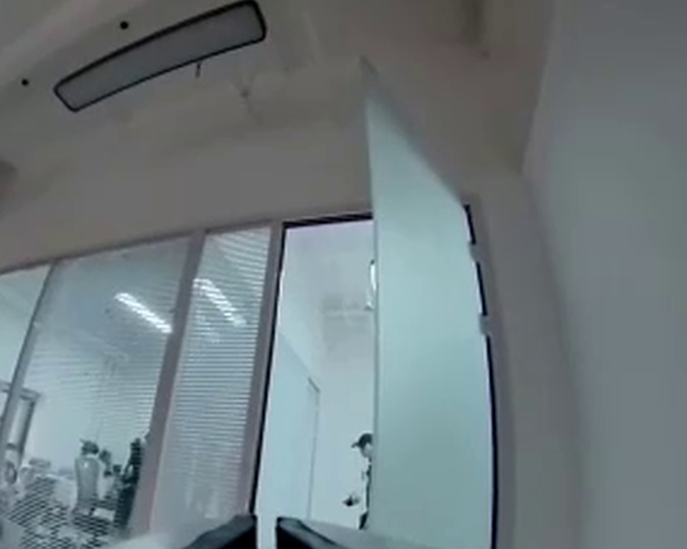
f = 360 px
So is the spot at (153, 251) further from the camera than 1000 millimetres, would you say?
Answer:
yep
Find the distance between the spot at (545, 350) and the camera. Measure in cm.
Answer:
130.6 centimetres
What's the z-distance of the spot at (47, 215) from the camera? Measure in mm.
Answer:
2356 millimetres
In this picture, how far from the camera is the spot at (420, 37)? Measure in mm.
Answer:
2377 millimetres
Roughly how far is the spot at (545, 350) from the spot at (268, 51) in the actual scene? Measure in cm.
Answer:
249.2 centimetres
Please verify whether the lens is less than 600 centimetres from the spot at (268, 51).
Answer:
yep
